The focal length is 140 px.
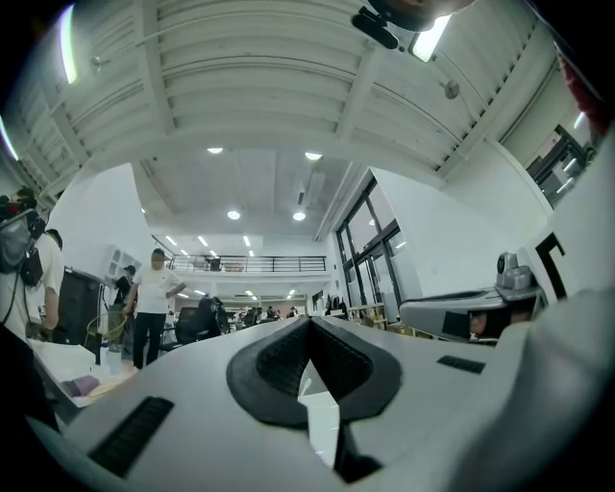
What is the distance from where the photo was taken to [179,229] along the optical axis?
19.707 feet

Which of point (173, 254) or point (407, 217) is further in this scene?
point (173, 254)

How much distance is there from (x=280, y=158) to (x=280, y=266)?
439.9cm

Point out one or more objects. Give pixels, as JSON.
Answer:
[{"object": "person", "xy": [152, 303]}]

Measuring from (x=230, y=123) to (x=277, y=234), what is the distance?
6.488 metres

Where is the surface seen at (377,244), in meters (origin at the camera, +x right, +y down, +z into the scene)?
(2.013, -0.012, 4.030)

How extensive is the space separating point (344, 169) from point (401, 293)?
422.0cm

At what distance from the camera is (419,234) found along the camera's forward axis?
7.938ft

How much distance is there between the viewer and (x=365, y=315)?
2113 millimetres

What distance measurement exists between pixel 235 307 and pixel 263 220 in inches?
171.82

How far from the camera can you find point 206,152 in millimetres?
3514

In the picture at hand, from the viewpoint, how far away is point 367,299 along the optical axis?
4451 mm

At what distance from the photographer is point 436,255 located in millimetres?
2069

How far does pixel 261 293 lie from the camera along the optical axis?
6840 mm

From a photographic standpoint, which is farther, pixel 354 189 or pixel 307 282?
pixel 307 282

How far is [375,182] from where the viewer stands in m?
4.013

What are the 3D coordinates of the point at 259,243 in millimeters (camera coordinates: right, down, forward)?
(-2366, -66, 6841)
